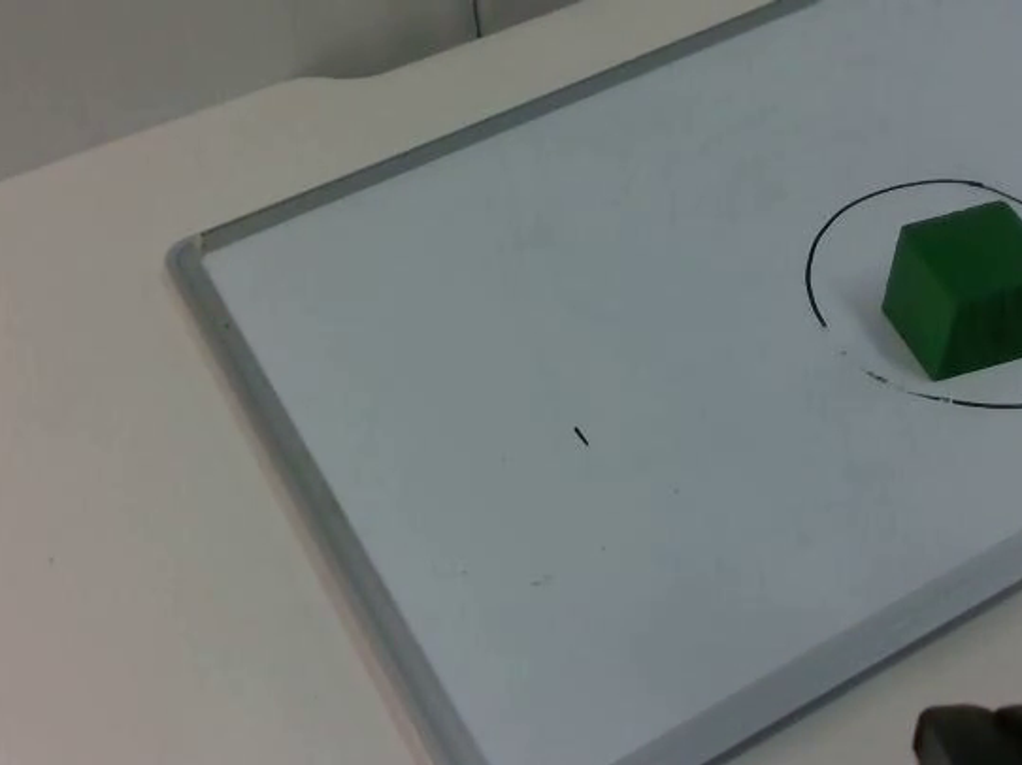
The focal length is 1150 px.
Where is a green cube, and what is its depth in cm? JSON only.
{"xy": [975, 281], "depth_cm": 47.7}
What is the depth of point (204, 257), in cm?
62.0
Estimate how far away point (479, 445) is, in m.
0.51
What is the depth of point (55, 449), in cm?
54.1
